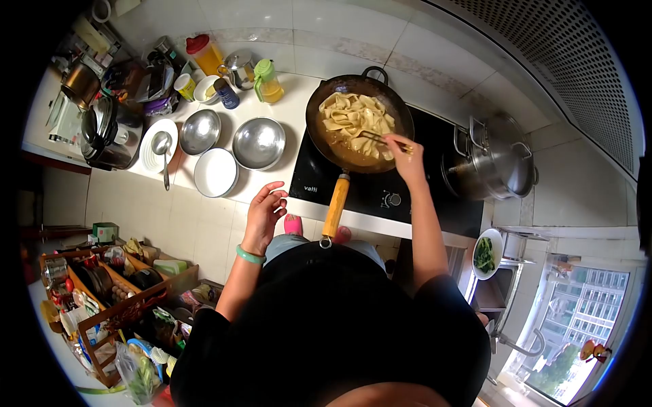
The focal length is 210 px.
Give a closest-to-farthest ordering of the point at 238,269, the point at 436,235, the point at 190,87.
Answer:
1. the point at 238,269
2. the point at 436,235
3. the point at 190,87

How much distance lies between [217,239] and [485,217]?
5.394 ft

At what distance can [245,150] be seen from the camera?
1.919ft

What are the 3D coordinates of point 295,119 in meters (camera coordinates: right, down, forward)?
(-0.155, -0.324, 0.747)

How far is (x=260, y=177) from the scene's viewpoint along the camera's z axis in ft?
2.101

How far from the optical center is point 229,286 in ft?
1.159

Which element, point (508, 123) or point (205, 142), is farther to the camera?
point (205, 142)

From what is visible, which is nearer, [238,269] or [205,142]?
[238,269]

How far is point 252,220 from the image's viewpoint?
0.376 meters

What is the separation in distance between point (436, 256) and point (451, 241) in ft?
1.466

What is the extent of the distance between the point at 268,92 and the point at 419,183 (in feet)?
1.783

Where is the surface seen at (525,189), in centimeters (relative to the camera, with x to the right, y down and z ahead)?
(62.4, -4.4, 46.9)

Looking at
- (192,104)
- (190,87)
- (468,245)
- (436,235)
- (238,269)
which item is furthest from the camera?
(468,245)

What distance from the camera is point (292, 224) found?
1383 millimetres

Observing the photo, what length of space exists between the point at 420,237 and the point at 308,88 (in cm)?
63.2

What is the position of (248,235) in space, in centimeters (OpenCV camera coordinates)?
(-16.7, 6.3, 37.1)

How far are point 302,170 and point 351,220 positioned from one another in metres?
0.223

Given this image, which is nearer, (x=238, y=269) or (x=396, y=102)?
(x=238, y=269)

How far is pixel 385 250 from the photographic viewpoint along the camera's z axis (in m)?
1.516

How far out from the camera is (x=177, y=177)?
23.96 inches

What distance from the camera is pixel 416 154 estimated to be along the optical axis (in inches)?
16.44

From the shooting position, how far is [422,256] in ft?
1.388

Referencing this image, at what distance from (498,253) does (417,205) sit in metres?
0.610
